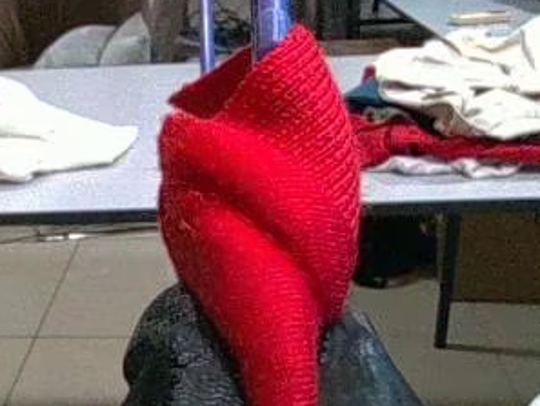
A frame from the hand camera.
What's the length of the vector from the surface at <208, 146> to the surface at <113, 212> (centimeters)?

75.4

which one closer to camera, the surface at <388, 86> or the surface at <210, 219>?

surface at <210, 219>

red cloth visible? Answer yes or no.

Yes

